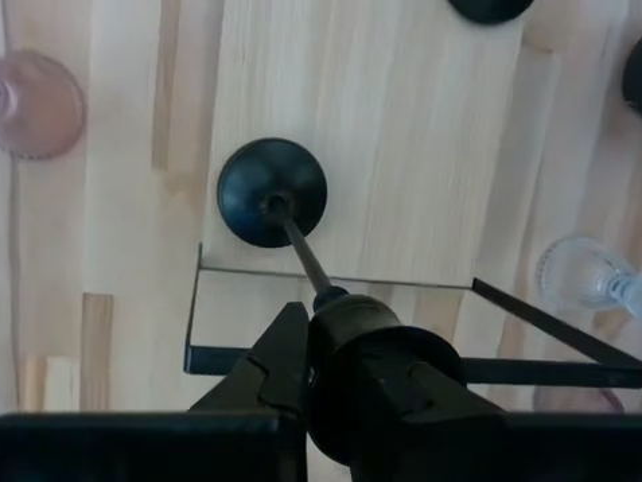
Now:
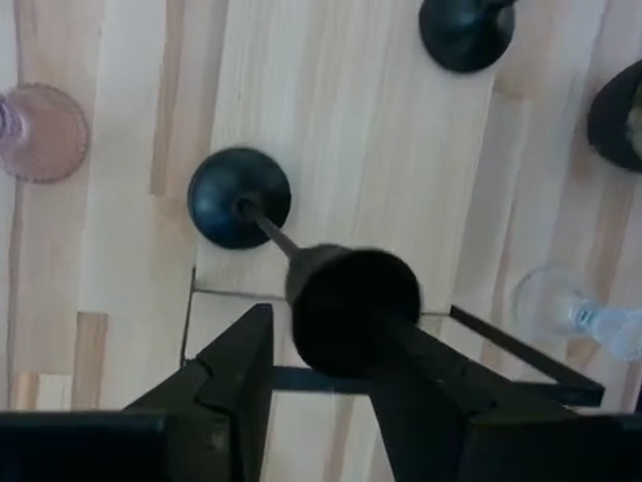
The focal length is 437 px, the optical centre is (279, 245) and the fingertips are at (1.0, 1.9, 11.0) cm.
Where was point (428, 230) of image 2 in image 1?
[449, 213]
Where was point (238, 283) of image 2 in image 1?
[246, 260]
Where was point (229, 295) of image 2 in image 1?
[236, 272]
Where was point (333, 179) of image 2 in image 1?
[346, 152]
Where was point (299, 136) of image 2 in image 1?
[310, 105]
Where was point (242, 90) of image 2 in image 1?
[247, 43]
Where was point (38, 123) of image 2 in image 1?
[28, 94]
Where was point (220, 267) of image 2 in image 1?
[228, 244]
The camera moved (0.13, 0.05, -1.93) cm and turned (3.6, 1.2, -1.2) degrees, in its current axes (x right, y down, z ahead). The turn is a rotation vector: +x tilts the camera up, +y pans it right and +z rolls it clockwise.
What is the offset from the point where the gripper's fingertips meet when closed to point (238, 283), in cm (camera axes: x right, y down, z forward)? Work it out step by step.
Same point in image 1: (246, 260)
Lens distortion: small
With the camera's turn undone = (246, 260) rotated by (-3.6, -1.2, 1.2) degrees = (236, 287)
Shift in y = 287 - 283 = 4 px, too small to triangulate
Depth ~ 33.2 cm
Right of the camera = (x - centre x) * depth / focal length = (238 - 279) * 33.2 / 437 = -3.1 cm
Down from the camera = (y - centre y) * depth / focal length = (283 - 245) * 33.2 / 437 = 2.9 cm
Offset = (right, down, depth) - fingertips = (-3.1, 2.9, 33.2) - (1.0, 1.9, 11.0) = (-4.1, 1.0, 22.2) cm
Would the fingertips close on that exact spot? no
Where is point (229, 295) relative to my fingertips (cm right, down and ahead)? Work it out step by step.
Same point in image 1: (236, 272)
Lens distortion: small
With the camera's turn undone = (236, 272) rotated by (-3.6, -1.2, 1.2) degrees = (226, 299)
Shift in y = 299 - 295 = 4 px, too small to triangulate
Depth ~ 34.0 cm
Right of the camera = (x - centre x) * depth / focal length = (229 - 279) * 34.0 / 437 = -3.9 cm
Down from the camera = (y - centre y) * depth / focal length = (295 - 245) * 34.0 / 437 = 3.9 cm
Offset = (right, down, depth) - fingertips = (-3.9, 3.9, 34.0) - (1.0, 1.9, 11.0) = (-4.9, 2.0, 23.0) cm
Would the fingertips close on that exact spot? no
